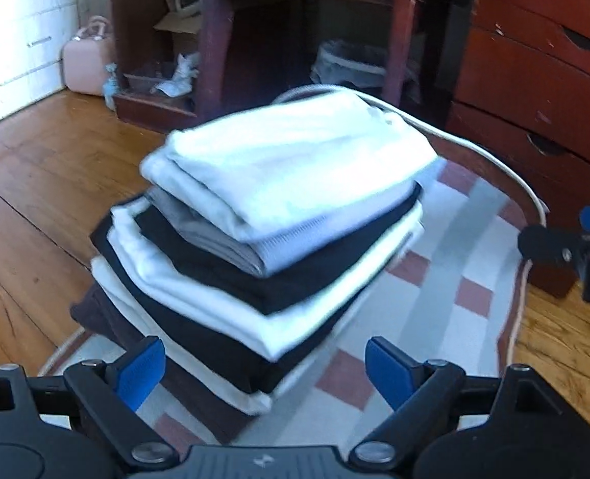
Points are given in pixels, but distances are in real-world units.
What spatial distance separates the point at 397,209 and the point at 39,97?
4.400 feet

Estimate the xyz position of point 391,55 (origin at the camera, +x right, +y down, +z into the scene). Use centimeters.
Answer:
(13.6, -25.3, 47.5)

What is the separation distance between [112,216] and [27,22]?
112.9cm

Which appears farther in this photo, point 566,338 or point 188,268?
point 566,338

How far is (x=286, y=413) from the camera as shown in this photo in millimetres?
428

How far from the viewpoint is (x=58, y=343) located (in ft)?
1.519

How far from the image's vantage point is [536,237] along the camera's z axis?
156 mm

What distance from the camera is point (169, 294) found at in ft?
1.076

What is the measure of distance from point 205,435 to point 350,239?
27.1cm

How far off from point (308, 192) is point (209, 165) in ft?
0.283

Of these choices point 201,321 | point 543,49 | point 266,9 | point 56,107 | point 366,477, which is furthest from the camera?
point 56,107

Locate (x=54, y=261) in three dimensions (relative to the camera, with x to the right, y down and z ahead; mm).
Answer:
(-418, 32, 576)

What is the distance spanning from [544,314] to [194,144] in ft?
2.134

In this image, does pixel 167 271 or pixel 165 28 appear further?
pixel 165 28

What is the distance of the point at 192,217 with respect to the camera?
331 millimetres

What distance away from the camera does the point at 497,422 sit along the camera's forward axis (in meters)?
0.066

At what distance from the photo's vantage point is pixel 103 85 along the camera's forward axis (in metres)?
1.054

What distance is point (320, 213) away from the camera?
0.308m

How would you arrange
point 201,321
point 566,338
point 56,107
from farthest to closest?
point 56,107, point 566,338, point 201,321

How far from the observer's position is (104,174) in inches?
30.48

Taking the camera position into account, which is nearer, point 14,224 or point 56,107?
point 14,224

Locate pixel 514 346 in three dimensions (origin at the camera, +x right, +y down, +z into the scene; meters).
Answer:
(0.363, 0.165, 0.535)

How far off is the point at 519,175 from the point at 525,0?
0.947 feet
